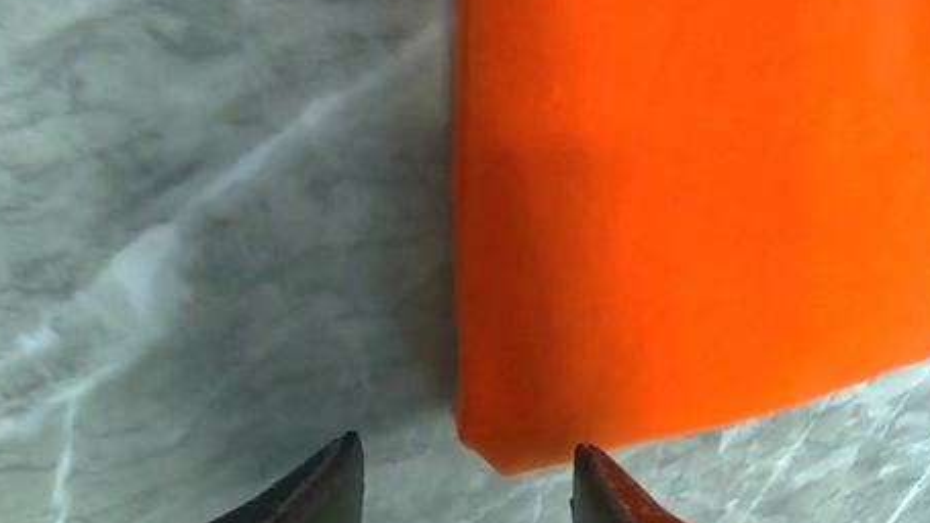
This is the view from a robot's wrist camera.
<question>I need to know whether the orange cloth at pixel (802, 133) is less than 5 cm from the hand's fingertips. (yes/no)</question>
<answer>no</answer>
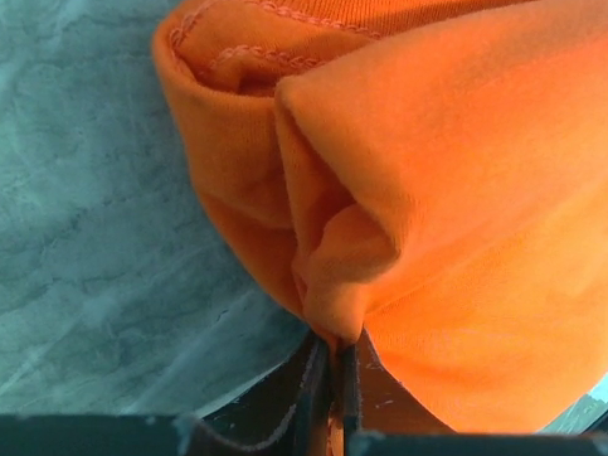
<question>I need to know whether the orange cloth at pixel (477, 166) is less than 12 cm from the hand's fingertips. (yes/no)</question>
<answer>yes</answer>
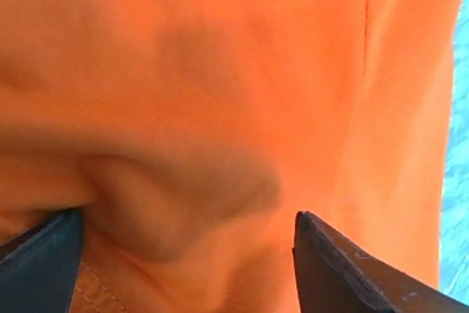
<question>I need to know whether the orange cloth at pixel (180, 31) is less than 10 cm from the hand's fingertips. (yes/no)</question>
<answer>yes</answer>
